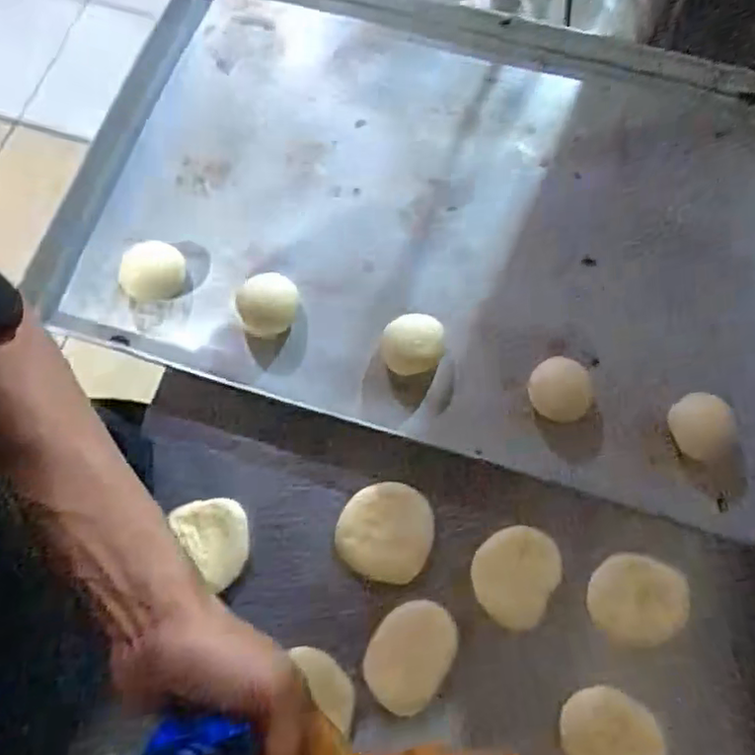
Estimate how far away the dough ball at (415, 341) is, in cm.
53.7
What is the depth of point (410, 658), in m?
0.458
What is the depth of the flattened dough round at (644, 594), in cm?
48.0
